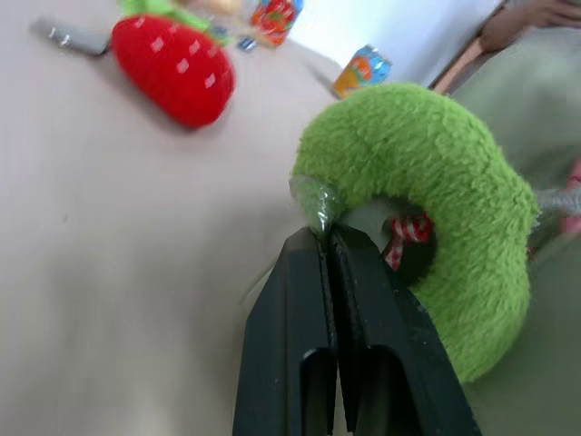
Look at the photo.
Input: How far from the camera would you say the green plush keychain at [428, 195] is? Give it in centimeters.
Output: around 9.1 cm
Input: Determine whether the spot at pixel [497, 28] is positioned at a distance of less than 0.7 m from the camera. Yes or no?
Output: no
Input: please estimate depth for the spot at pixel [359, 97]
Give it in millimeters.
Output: around 93 mm
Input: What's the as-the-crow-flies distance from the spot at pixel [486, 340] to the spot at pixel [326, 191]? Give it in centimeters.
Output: around 5.3 cm
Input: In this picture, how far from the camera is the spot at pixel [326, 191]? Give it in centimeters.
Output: around 9.4 cm
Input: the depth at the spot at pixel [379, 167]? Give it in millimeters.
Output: around 92 mm
